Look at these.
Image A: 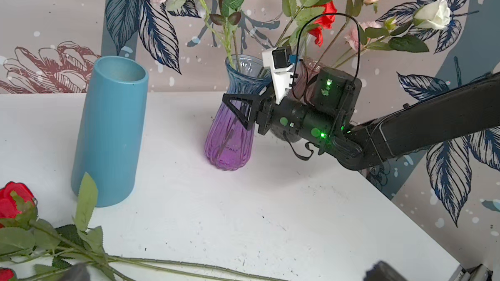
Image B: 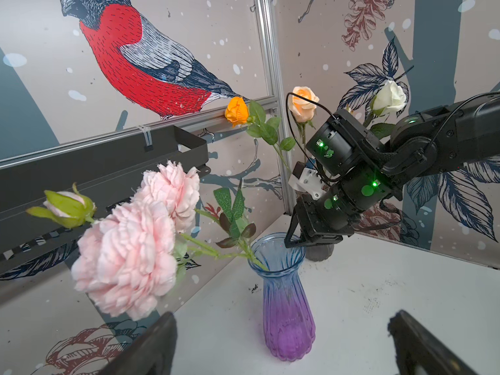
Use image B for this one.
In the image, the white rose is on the right.
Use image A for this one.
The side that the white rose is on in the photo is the right.
